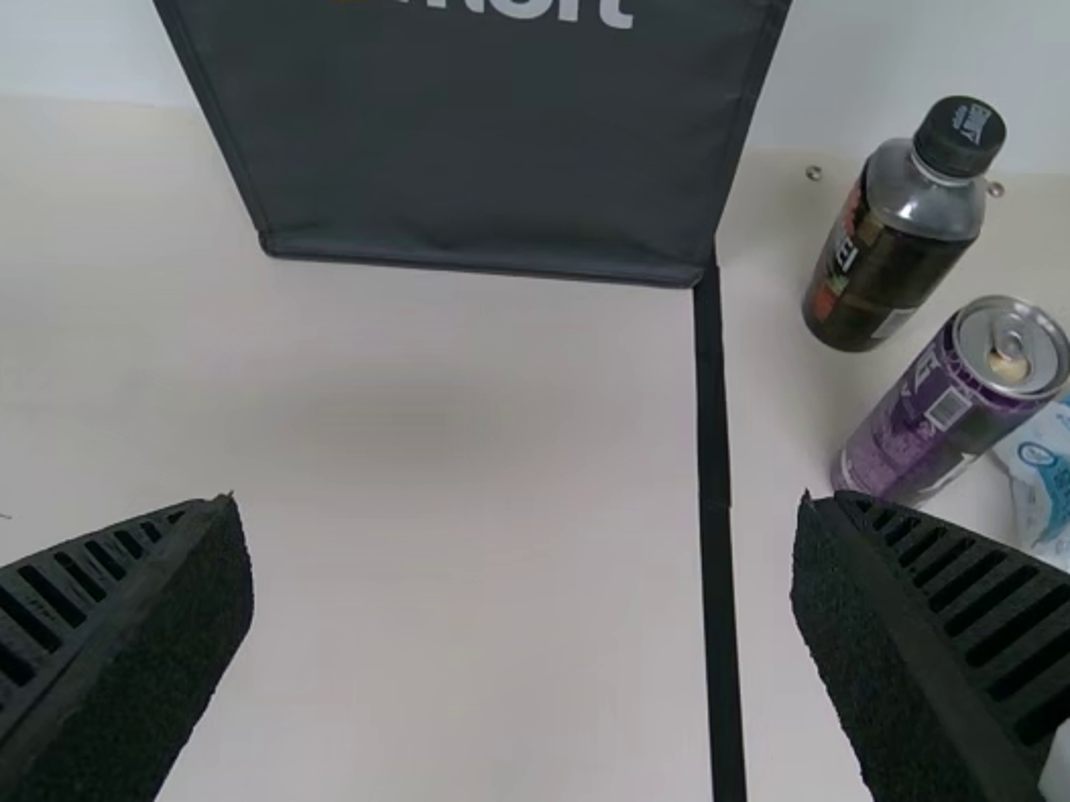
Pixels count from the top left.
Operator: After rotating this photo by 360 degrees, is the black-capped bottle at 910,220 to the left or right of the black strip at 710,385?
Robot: right
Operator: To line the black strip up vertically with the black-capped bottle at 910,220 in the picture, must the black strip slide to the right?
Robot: yes
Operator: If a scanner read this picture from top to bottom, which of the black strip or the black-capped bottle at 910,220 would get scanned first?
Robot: the black-capped bottle
